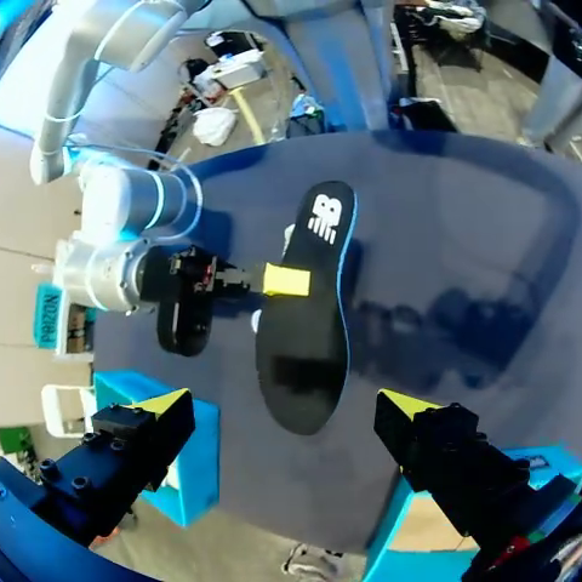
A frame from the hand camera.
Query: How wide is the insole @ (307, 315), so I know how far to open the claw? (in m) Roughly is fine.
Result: That'd be about 0.07 meters.
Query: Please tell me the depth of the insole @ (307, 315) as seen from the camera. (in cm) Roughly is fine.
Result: I'd say 23 centimeters.
